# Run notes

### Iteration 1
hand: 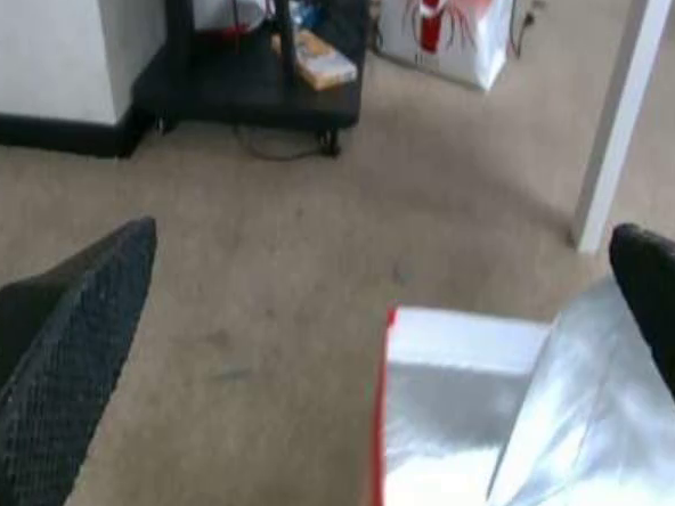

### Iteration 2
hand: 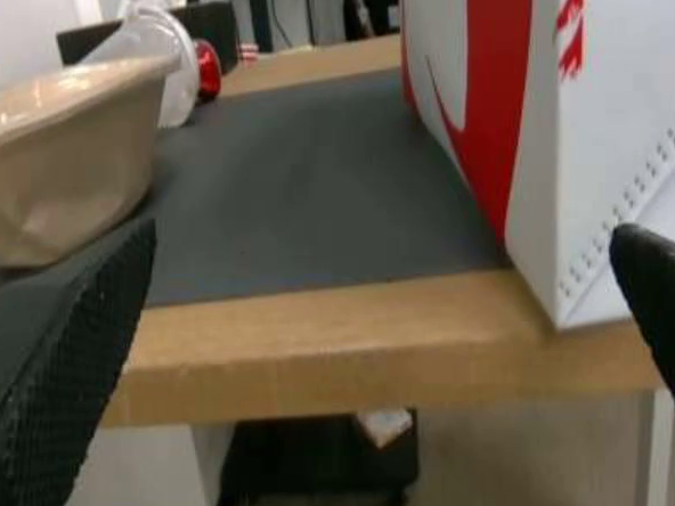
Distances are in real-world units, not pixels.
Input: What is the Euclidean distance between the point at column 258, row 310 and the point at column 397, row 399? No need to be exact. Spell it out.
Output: seven centimetres
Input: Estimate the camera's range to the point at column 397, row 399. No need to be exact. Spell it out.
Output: nineteen centimetres
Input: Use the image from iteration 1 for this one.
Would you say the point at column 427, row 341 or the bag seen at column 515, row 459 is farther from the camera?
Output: the bag seen at column 515, row 459
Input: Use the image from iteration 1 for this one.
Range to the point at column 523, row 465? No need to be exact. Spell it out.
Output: thirty-seven centimetres
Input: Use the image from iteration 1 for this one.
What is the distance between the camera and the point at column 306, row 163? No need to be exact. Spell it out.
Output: one hundred centimetres
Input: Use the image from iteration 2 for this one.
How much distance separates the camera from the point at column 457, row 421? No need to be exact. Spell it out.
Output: one hundred thirty-two centimetres
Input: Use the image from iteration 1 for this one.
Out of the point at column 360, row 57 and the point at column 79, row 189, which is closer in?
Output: the point at column 79, row 189
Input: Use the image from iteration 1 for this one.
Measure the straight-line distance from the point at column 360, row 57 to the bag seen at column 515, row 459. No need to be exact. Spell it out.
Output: eighty-eight centimetres
